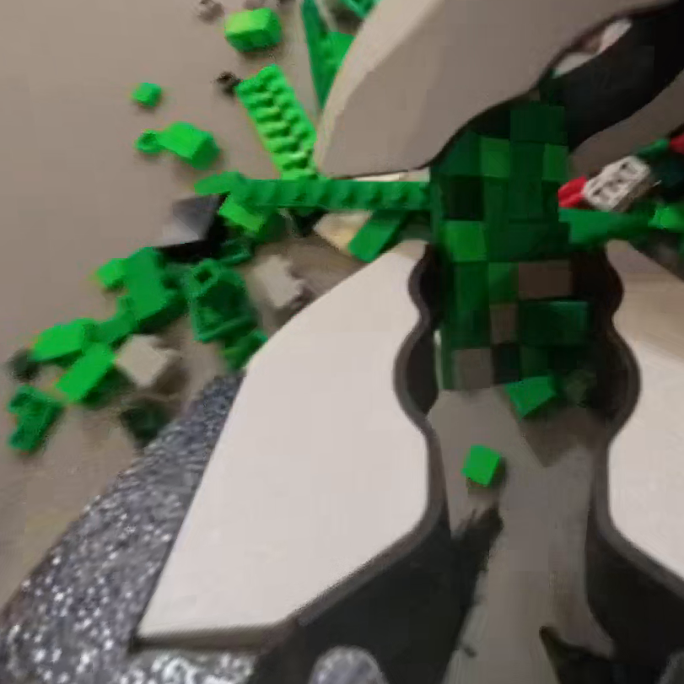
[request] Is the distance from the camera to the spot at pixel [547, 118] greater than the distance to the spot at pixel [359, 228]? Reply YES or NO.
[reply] NO
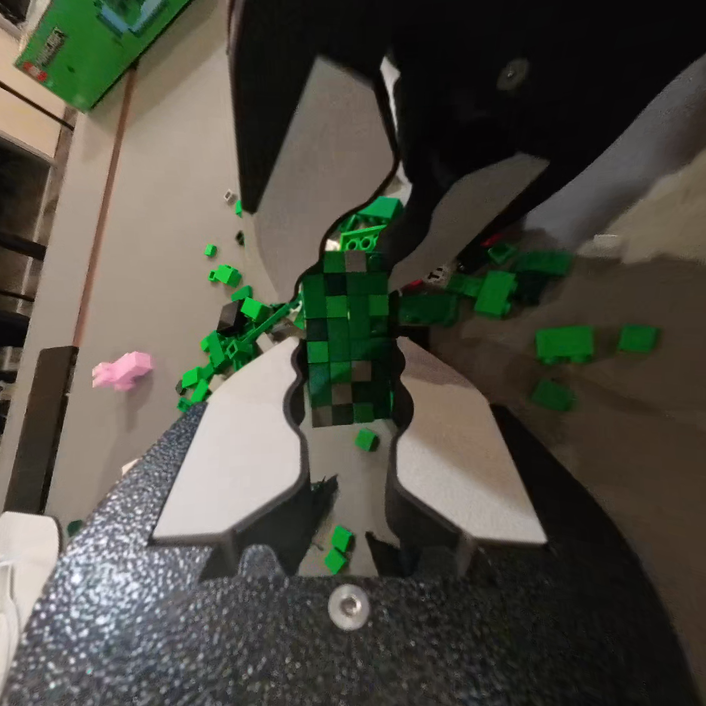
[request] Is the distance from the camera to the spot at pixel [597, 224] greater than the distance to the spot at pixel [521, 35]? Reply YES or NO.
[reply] YES
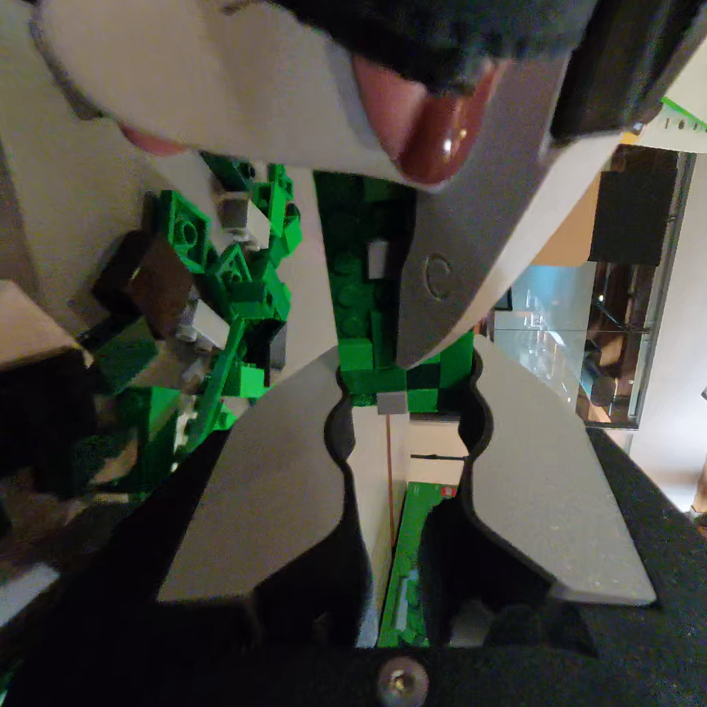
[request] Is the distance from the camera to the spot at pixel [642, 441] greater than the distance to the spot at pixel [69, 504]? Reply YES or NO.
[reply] YES
